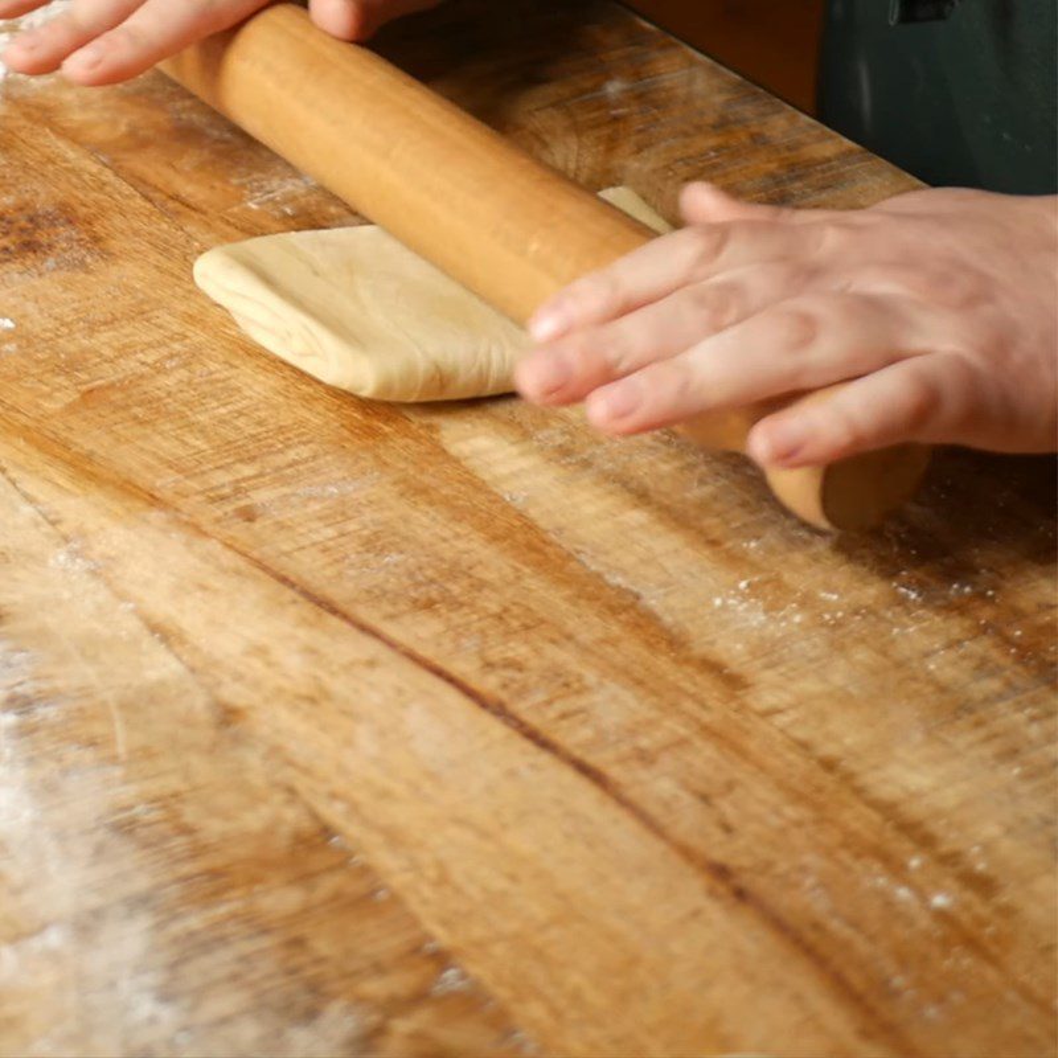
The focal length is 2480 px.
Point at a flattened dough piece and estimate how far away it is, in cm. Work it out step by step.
Position in the image: (373, 311)
Endpoints: (195, 279), (667, 228)
Span in the image = √((667 - 195)² + (279 - 228)²) = 475 px
Real span ≈ 13.5 cm
Distance from the camera = focal length · real span / span in the image = 2480 · 13.5 / 475 = 70.5 cm
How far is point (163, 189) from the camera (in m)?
0.783
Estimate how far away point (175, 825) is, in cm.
56.6
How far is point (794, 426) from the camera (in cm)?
60.1
